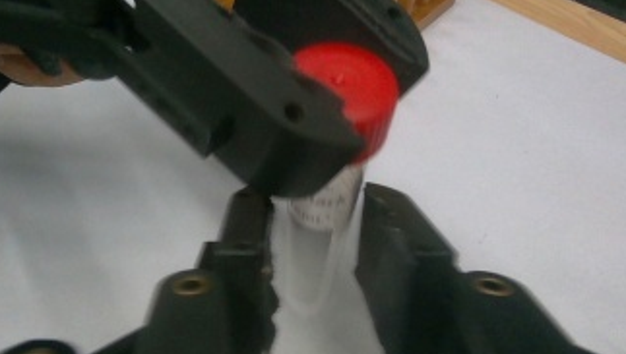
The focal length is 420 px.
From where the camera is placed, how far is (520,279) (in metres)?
0.232

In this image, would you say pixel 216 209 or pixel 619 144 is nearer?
pixel 216 209

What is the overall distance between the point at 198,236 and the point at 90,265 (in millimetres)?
62

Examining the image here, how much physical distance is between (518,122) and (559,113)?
0.033 metres

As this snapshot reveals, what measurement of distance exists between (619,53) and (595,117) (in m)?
0.129

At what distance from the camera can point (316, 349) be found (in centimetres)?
20.2

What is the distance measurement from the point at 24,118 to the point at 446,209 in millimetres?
301

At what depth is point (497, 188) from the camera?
271 mm

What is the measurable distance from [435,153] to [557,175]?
7.5 cm

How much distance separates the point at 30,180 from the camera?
257mm

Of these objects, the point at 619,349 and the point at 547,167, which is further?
the point at 547,167

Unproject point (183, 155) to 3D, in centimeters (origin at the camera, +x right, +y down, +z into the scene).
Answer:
(-8.7, -1.4, 27.8)

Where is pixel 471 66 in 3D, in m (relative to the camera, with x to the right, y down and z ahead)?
(0.124, -0.086, 0.348)

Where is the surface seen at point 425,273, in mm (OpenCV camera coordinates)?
(18, 16, 71)

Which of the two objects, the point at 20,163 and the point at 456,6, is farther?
the point at 456,6

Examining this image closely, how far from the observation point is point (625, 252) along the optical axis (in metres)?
0.245

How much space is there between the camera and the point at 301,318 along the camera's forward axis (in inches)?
8.32

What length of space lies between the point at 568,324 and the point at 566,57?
23.2 centimetres

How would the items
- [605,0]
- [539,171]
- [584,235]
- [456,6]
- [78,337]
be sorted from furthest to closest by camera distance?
[605,0], [456,6], [539,171], [584,235], [78,337]

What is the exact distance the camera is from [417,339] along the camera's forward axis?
0.244ft

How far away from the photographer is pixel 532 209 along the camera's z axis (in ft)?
0.859

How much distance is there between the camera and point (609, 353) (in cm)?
20.9

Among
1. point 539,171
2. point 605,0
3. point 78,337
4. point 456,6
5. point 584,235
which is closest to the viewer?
point 78,337
